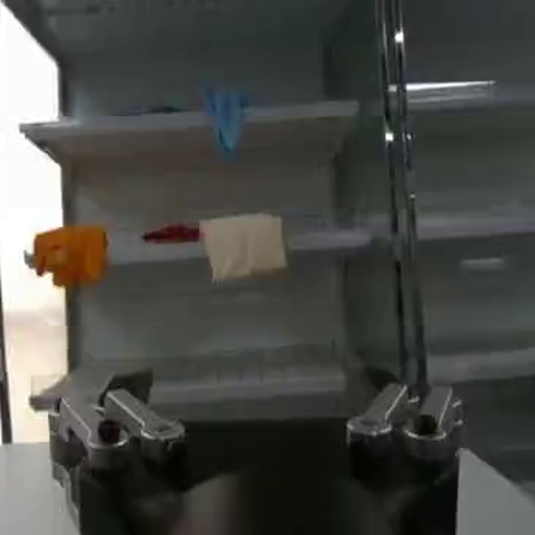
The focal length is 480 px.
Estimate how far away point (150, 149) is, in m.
1.425
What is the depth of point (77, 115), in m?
1.640
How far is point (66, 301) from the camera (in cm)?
158.1
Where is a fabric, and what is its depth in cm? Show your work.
Location: (242, 239)
Endpoints: (207, 251), (283, 240)
Size in pixels = √((283 - 207)² + (251 - 240)²) = 77 px
Physical size ≈ 19.3 cm
Distance = focal length · physical size / size in pixels = 480 · 19.3 / 77 = 120.3 cm
